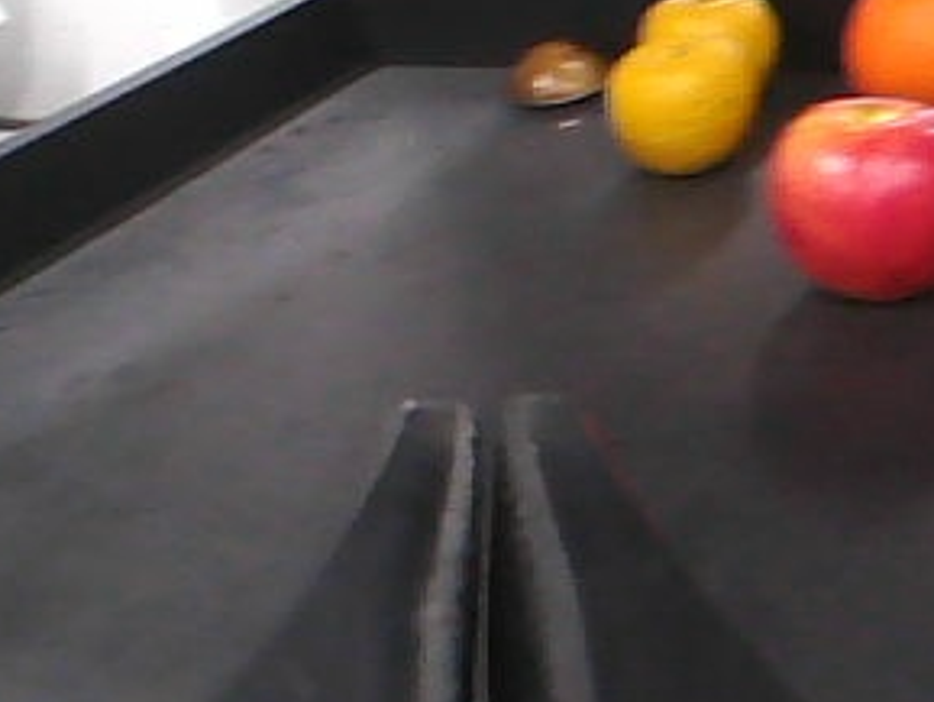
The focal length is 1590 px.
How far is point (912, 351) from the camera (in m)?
0.68
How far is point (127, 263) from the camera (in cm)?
92.6
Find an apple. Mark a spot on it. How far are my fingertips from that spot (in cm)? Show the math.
Where the fingertips would meet: at (479, 523), depth ~ 12.0 cm
Apple: at (880, 179), depth ~ 68.9 cm
Ahead = object depth - fingertip depth = 68.9 - 12.0 = 56.9 cm
Right of the fingertips ~ 17.3 cm
Down from the fingertips ~ -0.6 cm
Distance = sqrt(ahead**2 + right**2 + down**2) = sqrt(56.9**2 + 17.3**2 + (-0.6)**2) = 59.5 cm
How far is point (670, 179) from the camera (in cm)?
90.6
